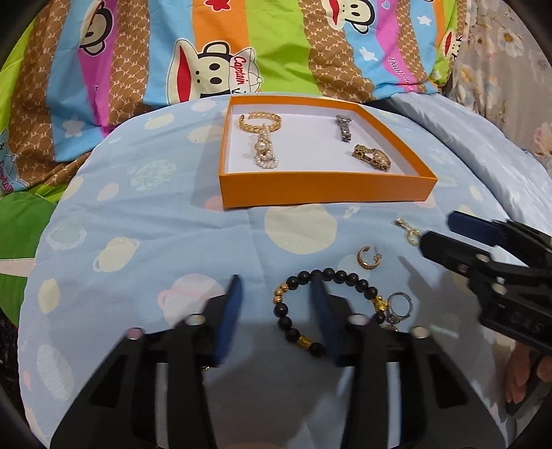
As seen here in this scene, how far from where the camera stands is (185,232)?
0.147 meters

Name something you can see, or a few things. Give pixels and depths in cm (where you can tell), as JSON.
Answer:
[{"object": "silver ring", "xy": [400, 306]}, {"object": "gold hoop earring", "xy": [367, 257]}, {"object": "green cushion", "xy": [17, 224]}, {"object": "gold bangle", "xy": [261, 121]}, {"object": "orange tray", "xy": [327, 193], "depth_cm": 16.4}, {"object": "black bead bracelet", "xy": [340, 276]}]

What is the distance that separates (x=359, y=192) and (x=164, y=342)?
0.170 meters

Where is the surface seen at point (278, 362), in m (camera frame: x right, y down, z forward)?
(0.001, 0.074, 0.097)

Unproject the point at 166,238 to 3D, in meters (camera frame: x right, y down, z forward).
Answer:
(-0.081, 0.010, 0.143)

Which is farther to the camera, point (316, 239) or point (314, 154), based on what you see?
point (314, 154)

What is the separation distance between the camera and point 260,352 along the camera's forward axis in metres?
0.100

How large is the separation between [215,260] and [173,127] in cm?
23.2

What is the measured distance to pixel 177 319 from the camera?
0.351 feet

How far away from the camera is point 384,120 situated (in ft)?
1.112

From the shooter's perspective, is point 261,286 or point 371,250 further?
point 371,250

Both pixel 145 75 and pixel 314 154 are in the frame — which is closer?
pixel 314 154

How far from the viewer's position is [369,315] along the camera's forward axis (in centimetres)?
11.5

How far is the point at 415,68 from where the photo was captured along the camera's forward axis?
1.581 feet

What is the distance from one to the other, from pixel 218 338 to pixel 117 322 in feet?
0.288

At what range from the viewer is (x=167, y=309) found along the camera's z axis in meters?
0.110

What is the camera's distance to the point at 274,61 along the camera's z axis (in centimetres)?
39.5

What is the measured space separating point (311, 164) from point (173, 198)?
13.8 cm
